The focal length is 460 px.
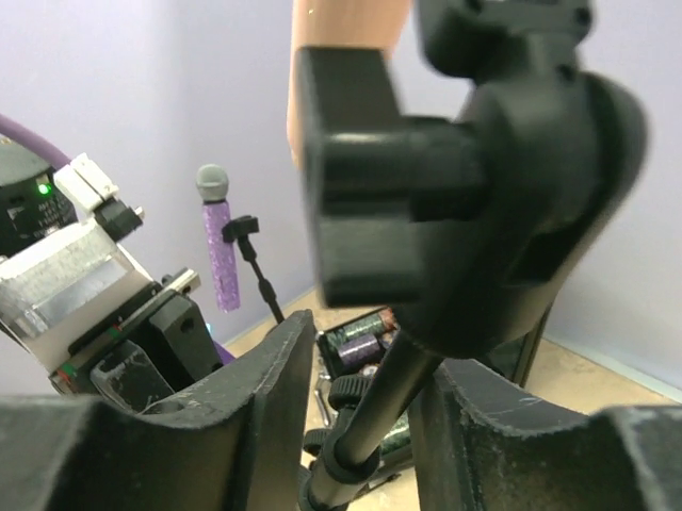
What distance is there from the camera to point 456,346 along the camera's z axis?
7.3 centimetres

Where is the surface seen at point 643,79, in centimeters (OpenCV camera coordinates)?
(32.5, -19.0, 48.4)

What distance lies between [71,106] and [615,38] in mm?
772

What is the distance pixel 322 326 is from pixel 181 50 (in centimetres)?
56.4

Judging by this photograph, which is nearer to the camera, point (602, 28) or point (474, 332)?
point (474, 332)

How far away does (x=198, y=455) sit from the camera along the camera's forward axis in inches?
1.89

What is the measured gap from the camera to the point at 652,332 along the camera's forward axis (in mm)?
605

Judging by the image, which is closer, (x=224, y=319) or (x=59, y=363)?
(x=59, y=363)

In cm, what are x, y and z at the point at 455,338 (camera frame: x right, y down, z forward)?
(1.8, 1.3, 7.1)

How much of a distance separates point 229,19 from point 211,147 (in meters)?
0.23

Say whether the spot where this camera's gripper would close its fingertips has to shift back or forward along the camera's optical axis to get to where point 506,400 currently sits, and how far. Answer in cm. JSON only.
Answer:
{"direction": "back", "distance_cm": 7.2}

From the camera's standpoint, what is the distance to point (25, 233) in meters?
0.23

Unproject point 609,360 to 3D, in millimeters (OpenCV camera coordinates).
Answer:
(398, 156, 665)

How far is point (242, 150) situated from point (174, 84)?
169 mm

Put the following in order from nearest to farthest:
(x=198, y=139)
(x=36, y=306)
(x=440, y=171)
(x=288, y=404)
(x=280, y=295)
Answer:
(x=440, y=171), (x=288, y=404), (x=36, y=306), (x=198, y=139), (x=280, y=295)

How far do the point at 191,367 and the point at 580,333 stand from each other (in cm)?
65.8

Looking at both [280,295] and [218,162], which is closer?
[218,162]

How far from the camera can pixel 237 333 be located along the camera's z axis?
1.03 m

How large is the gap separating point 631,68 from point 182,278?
515mm

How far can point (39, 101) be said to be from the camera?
726 millimetres

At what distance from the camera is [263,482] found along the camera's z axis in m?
0.06

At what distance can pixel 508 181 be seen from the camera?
5.6cm

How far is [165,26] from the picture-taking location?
31.05 inches

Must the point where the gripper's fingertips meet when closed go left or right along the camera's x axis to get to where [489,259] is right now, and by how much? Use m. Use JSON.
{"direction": "right", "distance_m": 0.017}

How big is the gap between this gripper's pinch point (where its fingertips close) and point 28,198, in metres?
0.18

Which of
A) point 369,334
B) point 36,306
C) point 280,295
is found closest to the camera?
point 36,306

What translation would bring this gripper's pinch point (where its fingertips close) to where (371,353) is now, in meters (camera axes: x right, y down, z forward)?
(0.048, 0.138, 0.630)
